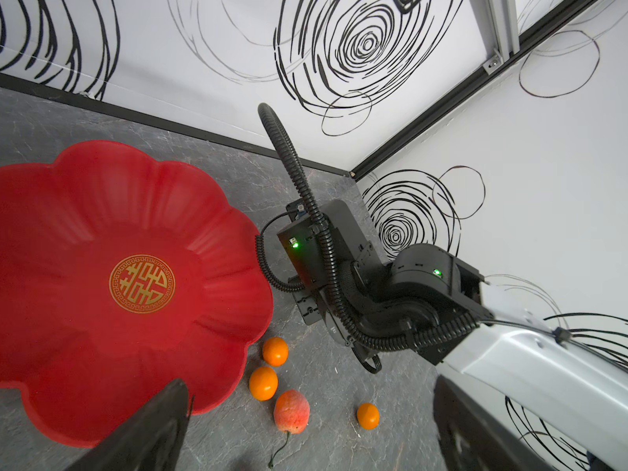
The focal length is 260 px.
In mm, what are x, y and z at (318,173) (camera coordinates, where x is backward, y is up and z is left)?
(-632, 138, -11)

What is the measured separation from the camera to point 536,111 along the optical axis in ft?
1.839

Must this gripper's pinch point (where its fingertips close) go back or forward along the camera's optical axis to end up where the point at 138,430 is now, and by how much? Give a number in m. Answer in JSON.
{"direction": "back", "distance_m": 0.025}

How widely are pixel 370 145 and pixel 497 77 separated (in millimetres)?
305

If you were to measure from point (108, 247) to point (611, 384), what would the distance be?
1.358ft

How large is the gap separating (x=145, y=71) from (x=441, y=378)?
0.447 meters

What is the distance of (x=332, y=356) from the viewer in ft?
1.375

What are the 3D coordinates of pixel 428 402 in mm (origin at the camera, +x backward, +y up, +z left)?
(-554, -329, -242)

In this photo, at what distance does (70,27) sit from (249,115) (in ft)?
0.794

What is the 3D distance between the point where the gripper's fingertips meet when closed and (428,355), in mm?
142

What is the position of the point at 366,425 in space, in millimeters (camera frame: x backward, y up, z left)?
(-386, -262, -77)

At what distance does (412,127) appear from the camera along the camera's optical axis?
69.6 centimetres

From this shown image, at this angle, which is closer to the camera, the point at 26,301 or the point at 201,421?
the point at 26,301

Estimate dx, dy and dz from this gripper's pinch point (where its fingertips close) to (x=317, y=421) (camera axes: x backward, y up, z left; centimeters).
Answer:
(-25.7, -18.1, -0.6)

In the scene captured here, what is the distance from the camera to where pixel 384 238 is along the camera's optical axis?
78.1 centimetres

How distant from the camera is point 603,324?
0.503 metres

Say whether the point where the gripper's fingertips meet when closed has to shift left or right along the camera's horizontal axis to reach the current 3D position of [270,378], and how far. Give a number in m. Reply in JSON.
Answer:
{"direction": "left", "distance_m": 0.048}

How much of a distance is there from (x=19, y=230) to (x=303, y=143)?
1.601 feet

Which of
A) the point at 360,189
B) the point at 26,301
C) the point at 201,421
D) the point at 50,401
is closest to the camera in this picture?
the point at 50,401

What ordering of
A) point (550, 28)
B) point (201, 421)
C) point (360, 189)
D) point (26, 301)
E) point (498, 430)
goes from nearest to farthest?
point (498, 430) < point (26, 301) < point (201, 421) < point (550, 28) < point (360, 189)

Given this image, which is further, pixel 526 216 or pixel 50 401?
pixel 526 216

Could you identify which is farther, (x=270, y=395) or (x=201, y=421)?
(x=270, y=395)

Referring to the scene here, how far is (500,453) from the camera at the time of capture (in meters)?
0.060

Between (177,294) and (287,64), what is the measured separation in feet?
1.180

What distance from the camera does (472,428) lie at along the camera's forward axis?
0.070 meters

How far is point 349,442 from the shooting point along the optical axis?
1.219 ft

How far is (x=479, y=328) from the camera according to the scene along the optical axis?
177 millimetres
